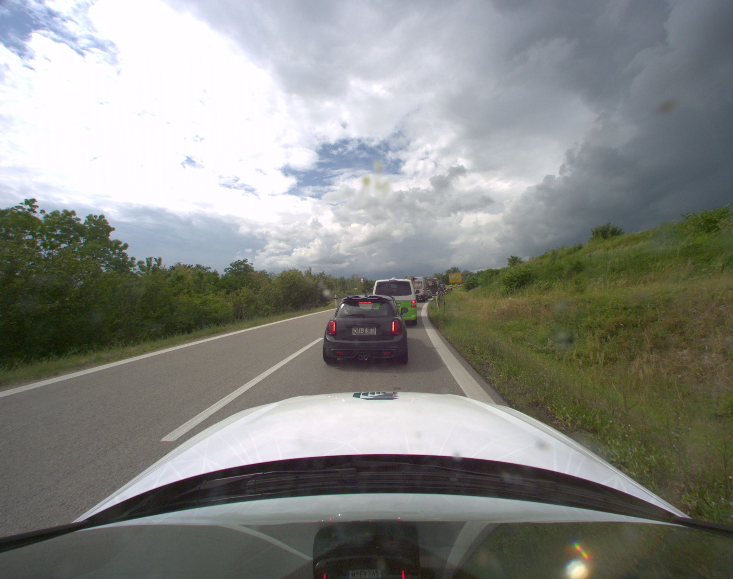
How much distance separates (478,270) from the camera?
72.6 metres

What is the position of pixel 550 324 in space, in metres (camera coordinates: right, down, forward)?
(5.16, 1.06, 7.94)

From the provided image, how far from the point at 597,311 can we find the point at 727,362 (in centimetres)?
374

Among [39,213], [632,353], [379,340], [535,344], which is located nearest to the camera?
[379,340]

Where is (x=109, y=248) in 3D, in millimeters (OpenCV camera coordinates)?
(-15895, -2380, 16598)

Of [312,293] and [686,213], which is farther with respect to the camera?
[312,293]

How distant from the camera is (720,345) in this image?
16.4ft

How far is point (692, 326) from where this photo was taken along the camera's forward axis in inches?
224

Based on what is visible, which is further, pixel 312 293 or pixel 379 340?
pixel 312 293

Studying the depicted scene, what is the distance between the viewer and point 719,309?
560 cm

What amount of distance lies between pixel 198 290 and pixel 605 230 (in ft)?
183

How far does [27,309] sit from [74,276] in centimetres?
259

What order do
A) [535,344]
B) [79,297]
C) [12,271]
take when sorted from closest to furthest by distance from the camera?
[535,344] < [12,271] < [79,297]

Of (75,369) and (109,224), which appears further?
(109,224)

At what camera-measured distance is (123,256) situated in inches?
714

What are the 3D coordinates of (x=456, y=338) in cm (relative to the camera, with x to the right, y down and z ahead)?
(256, 151, 830)

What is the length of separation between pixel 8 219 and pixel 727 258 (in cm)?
3543

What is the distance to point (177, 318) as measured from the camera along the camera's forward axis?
1463 cm

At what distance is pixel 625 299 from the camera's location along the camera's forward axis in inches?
304

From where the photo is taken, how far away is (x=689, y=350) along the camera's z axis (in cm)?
532

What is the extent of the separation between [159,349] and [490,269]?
6261 cm

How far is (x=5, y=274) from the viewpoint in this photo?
911 cm

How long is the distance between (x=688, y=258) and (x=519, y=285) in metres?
11.2
